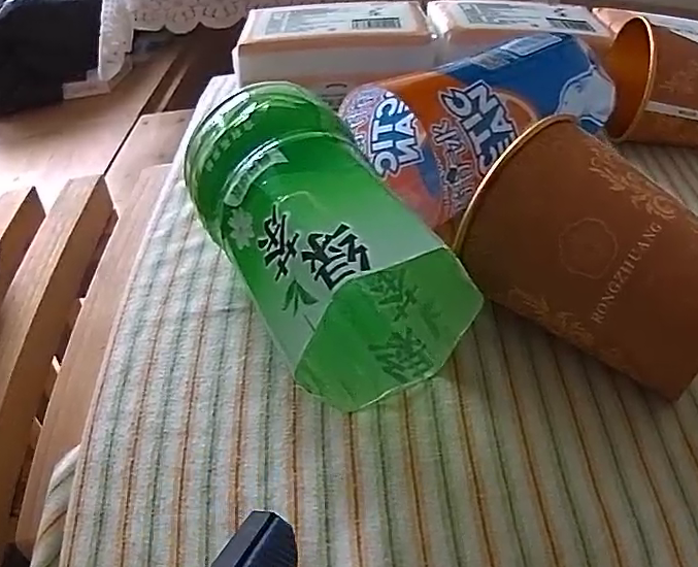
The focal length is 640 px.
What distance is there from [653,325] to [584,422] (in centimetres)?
4.2

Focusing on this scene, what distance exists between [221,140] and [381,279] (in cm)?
9.2

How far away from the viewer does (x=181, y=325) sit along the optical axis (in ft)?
0.786

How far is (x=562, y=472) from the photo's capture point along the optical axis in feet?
0.584

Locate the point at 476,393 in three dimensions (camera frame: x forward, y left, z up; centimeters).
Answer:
(20.5, -4.2, -3.6)

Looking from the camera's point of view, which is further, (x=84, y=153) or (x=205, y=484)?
(x=84, y=153)

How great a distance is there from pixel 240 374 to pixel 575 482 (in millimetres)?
117

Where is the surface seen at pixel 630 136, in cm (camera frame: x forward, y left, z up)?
(31.2, -14.7, 8.3)

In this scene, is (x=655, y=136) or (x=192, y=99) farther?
(x=192, y=99)

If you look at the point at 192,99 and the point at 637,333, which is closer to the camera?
the point at 637,333

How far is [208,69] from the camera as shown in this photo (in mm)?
1261

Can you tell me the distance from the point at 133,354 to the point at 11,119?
1.218 metres

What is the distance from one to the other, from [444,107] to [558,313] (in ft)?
0.301

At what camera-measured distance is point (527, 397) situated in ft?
0.662

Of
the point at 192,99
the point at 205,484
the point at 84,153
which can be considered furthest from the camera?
the point at 192,99

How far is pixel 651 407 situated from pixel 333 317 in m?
0.112

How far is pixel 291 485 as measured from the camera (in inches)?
7.25

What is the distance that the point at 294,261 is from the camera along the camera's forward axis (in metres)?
0.182

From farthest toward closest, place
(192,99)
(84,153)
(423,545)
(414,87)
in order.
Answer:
1. (192,99)
2. (84,153)
3. (414,87)
4. (423,545)

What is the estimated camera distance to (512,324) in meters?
0.228

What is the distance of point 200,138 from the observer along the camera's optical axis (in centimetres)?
23.2

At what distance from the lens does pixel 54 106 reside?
1196mm

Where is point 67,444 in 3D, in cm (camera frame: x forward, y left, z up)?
(22.5, 11.3, -5.8)
